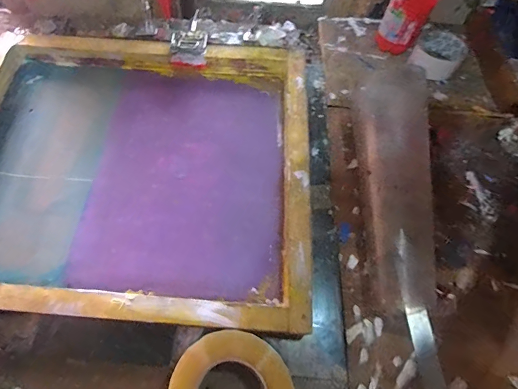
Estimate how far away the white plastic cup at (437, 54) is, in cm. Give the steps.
Edges: (456, 35), (426, 78)
Actual size ≈ 9.8 cm
Size in pixels = √((456 − 426)² + (78 − 35)²) = 52 px
Focal length ≈ 380 px
Distance = focal length × actual size / size in pixels = 380 × 9.8 / 52 = 71.6 cm
